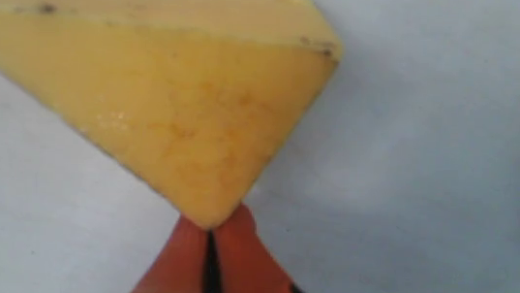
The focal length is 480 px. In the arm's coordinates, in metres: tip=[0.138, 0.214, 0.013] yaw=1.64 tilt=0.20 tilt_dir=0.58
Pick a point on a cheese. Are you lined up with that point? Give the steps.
Cheese: at (187, 74)
Where the gripper would land: (206, 191)
Gap right in the image ≈ -0.008 m
Gap up in the image ≈ 0.052 m
Image right, in the arm's axes = (cos(yaw), sin(yaw)) = (cos(1.64), sin(1.64)) = (-0.069, 0.998)
Image up, in the arm's axes = (-sin(yaw), cos(yaw)) = (-0.998, -0.069)
Move = gap right × image right + gap up × image up = -0.008 × (-0.069, 0.998) + 0.052 × (-0.998, -0.069) = (-0.051, -0.012) m
Target = tip + move = (0.138, 0.214) + (-0.051, -0.012) = (0.087, 0.202) m
Distance to move = √((-0.051)² + (-0.012)²) = 0.052 m
Lined up (within 0.02 m)? 0.052 ≥ 0.02, so no
